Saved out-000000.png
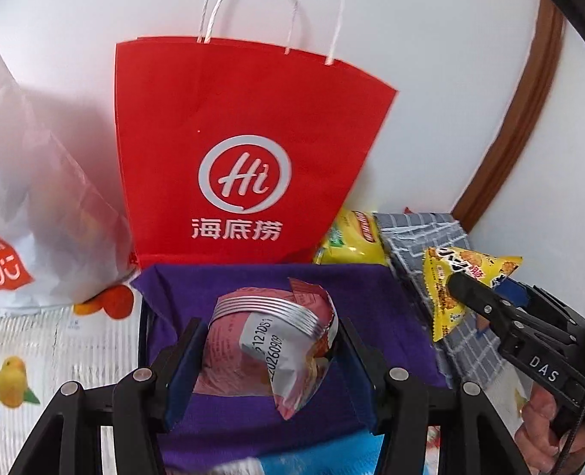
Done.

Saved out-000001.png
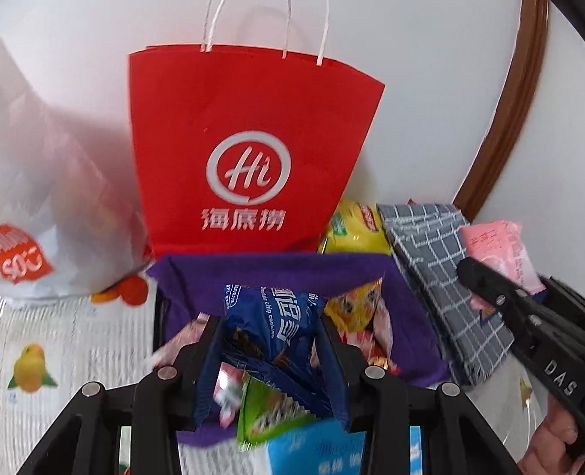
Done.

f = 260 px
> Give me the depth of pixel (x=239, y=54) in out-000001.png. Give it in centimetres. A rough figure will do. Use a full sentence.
The distance between the lens and pixel (x=239, y=54) in out-000001.png is 17 centimetres.
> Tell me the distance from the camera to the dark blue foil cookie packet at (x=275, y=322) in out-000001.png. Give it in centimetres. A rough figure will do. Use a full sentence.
As far as I can tell, the dark blue foil cookie packet at (x=275, y=322) in out-000001.png is 11 centimetres from the camera.
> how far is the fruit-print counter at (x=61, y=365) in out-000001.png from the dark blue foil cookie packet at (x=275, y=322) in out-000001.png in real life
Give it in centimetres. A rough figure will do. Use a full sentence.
Measured point to point, the dark blue foil cookie packet at (x=275, y=322) in out-000001.png and the fruit-print counter at (x=61, y=365) in out-000001.png are 28 centimetres apart.
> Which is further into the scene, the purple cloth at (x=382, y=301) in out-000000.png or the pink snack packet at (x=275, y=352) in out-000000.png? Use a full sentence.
Seen from the camera, of the purple cloth at (x=382, y=301) in out-000000.png and the pink snack packet at (x=275, y=352) in out-000000.png the further one is the purple cloth.
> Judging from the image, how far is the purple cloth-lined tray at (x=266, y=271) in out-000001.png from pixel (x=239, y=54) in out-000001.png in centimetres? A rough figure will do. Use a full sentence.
Pixel (x=239, y=54) in out-000001.png lies at a distance from the purple cloth-lined tray at (x=266, y=271) in out-000001.png of about 26 centimetres.
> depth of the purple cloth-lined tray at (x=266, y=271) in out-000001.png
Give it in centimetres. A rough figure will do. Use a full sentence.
The distance from the camera to the purple cloth-lined tray at (x=266, y=271) in out-000001.png is 34 centimetres.
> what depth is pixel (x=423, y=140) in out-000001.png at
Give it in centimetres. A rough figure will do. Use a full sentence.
Seen from the camera, pixel (x=423, y=140) in out-000001.png lies at a depth of 43 centimetres.
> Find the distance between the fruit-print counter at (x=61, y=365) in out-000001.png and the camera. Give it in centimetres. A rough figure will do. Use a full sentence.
The distance from the camera to the fruit-print counter at (x=61, y=365) in out-000001.png is 18 centimetres.
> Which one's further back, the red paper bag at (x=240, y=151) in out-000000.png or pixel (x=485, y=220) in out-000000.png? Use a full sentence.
Between the red paper bag at (x=240, y=151) in out-000000.png and pixel (x=485, y=220) in out-000000.png, the one lying at greater depth is pixel (x=485, y=220) in out-000000.png.
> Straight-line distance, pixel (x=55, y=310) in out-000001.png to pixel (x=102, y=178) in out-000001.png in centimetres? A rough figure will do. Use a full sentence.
The distance from pixel (x=55, y=310) in out-000001.png to pixel (x=102, y=178) in out-000001.png is 18 centimetres.
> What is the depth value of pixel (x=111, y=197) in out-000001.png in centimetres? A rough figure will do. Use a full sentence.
Along the camera's viewing axis, pixel (x=111, y=197) in out-000001.png is 25 centimetres out.
